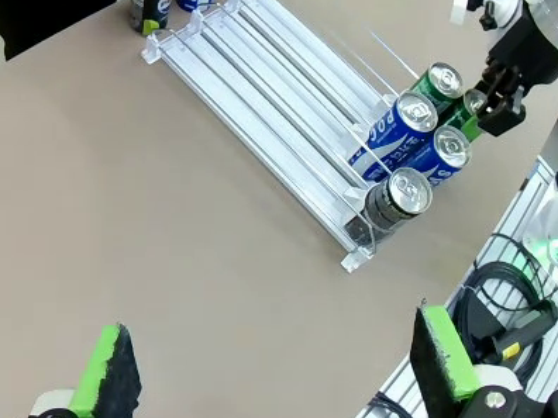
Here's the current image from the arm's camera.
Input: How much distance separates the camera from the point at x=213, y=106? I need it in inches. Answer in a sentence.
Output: The point at x=213, y=106 is at a depth of 24.5 inches.
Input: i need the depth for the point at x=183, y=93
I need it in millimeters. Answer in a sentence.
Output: The distance from the camera to the point at x=183, y=93 is 618 millimeters.
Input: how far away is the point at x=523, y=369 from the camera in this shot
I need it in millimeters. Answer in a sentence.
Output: The depth of the point at x=523, y=369 is 802 millimeters.
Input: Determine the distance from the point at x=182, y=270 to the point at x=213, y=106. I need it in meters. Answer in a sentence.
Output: The actual distance between the point at x=182, y=270 and the point at x=213, y=106 is close to 0.211 meters.
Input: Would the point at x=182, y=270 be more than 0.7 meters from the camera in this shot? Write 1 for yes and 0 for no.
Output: 0
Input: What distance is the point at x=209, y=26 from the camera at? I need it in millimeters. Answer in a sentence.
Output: The point at x=209, y=26 lies at roughly 660 millimeters from the camera.
